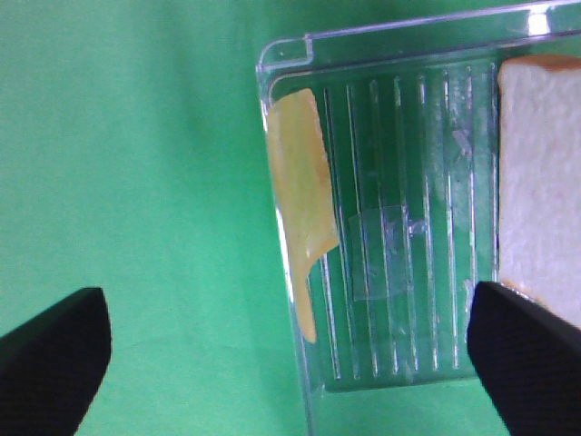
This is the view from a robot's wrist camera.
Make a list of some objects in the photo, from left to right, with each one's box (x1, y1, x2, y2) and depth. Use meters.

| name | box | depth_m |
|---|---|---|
| clear plastic container | [257, 1, 581, 434] | 0.217 |
| white foam block | [498, 55, 581, 328] | 0.187 |

